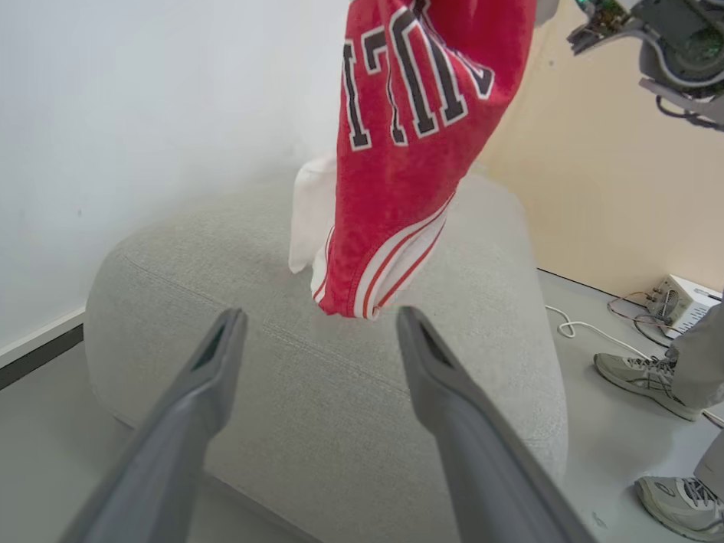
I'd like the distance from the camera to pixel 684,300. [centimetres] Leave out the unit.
146.3

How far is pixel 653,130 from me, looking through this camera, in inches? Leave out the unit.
56.1

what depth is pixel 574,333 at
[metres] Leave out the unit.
1.295

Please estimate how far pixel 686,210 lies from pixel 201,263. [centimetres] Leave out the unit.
176.5

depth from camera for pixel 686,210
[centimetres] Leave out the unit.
149.2

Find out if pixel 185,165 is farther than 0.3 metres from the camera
Yes.

